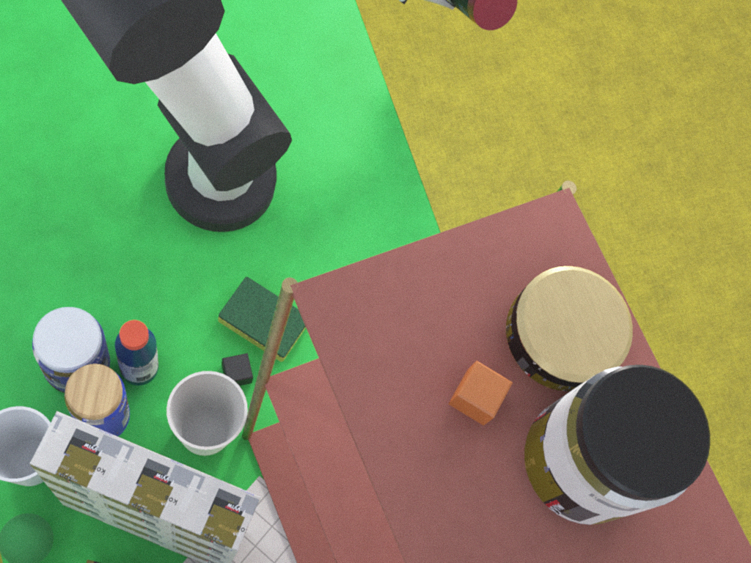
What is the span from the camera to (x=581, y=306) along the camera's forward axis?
732mm

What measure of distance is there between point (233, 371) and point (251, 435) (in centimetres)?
7.8

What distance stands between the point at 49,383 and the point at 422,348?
0.638m

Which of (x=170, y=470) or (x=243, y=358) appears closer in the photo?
(x=170, y=470)

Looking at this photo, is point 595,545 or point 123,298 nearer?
point 595,545

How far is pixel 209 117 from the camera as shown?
1.060 meters

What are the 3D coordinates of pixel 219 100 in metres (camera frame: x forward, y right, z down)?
(1.040, -0.155, -0.180)

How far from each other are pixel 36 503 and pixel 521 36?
58.64 inches

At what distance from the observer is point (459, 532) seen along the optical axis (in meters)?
0.700

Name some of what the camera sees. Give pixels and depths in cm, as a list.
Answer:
- jar (68,344): 113.8 cm

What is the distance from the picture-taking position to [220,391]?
1193mm

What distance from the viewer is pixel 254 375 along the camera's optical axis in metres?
1.273

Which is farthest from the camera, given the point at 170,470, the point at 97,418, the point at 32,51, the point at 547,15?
the point at 547,15

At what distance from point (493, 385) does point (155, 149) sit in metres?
0.776

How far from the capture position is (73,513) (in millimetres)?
1185

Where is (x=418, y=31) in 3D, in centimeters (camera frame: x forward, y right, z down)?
(220.2, 9.0, -52.8)

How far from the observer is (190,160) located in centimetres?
125.9

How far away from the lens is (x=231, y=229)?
4.336 ft
